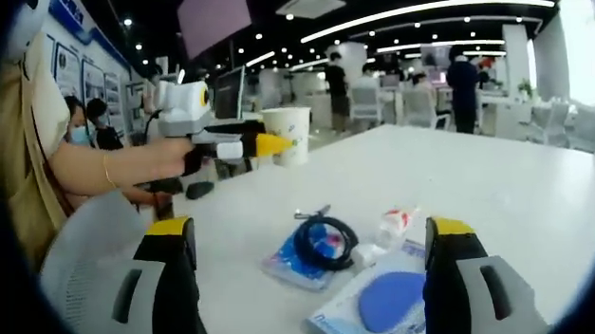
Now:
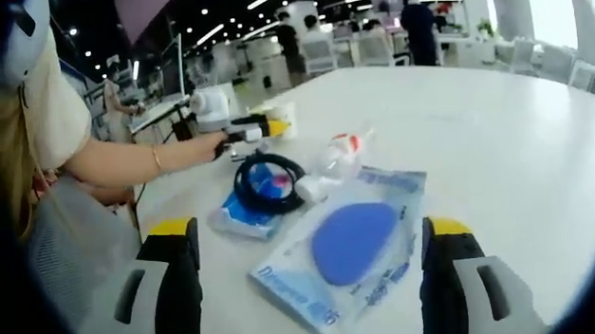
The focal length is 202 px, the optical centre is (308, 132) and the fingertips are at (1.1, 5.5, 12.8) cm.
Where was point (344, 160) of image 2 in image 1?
[394, 234]
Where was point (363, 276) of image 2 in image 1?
[395, 327]
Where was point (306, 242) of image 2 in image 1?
[354, 298]
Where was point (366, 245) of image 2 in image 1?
[401, 305]
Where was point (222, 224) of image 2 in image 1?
[278, 272]
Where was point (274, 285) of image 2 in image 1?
[327, 329]
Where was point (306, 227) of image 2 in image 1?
[357, 286]
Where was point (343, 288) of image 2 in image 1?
out of view
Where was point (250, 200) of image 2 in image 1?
[308, 257]
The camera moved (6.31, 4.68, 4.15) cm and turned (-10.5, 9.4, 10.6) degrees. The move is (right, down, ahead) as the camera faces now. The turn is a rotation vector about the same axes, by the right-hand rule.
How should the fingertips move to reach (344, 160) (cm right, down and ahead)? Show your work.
In image 1: (394, 234)
Lens distortion: too large to triangulate
Estimated depth ≈ 26.8 cm
Right of the camera = (x − centre x) × depth / focal length = (344 − 308) × 26.8 / 202 = 4.8 cm
Down from the camera = (y − centre y) × depth / focal length = (160 − 132) × 26.8 / 202 = 3.7 cm
Offset = (right, down, depth) − fingertips = (4.8, 3.7, 26.8) − (1.1, 5.5, 12.8) = (3.7, -1.8, 14.0) cm
Between the fingers? no
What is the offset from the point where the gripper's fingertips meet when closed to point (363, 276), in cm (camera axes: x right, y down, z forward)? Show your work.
In image 1: (395, 327)
Lens distortion: too large to triangulate
Estimated depth ≈ 14.6 cm
Right of the camera ≈ 5.1 cm
Down from the camera ≈ 13.3 cm
Offset = (right, down, depth) − fingertips = (5.1, 13.3, 14.6) − (1.1, 5.5, 12.8) = (4.0, 7.8, 1.8) cm
Between the fingers? no
